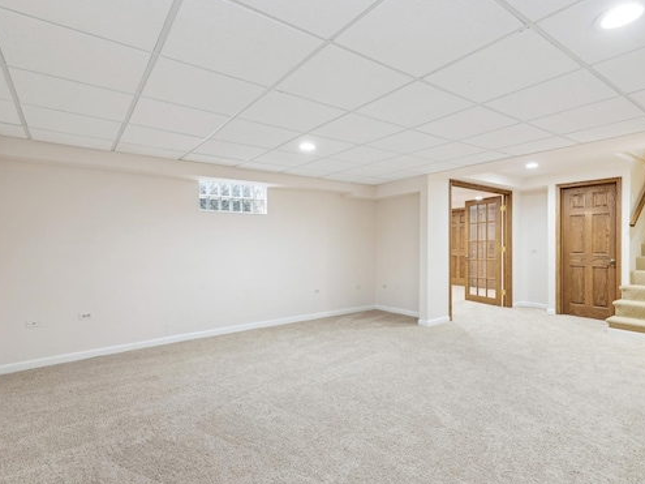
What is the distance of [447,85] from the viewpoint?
7.83ft

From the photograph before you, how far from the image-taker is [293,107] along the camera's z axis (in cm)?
284

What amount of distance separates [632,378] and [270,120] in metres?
4.15

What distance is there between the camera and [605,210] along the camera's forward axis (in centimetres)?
586

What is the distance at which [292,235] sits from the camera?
608cm

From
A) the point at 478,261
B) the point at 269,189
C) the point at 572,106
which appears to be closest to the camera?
the point at 572,106

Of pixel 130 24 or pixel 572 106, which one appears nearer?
pixel 130 24

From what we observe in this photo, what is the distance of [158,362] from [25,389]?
1.12 metres

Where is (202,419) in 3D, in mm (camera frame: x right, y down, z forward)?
(-900, 1341, 2872)

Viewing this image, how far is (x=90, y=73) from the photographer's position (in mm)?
2350

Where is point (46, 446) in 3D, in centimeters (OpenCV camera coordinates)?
(-182, 135, 257)

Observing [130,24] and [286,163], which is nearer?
[130,24]

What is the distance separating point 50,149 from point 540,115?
186 inches

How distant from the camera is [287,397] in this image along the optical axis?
323 centimetres

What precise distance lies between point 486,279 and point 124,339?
6633 millimetres

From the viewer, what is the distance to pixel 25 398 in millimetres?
3332

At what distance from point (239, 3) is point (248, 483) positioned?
8.01 feet

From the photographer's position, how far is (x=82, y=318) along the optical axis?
173 inches

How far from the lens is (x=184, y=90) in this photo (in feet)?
8.47

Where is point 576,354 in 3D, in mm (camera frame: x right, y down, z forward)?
(2965, 1302, 4171)

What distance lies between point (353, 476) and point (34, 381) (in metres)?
3.35

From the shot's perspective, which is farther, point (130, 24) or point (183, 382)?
point (183, 382)

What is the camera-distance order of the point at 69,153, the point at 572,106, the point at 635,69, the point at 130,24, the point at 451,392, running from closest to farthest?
1. the point at 130,24
2. the point at 635,69
3. the point at 572,106
4. the point at 451,392
5. the point at 69,153
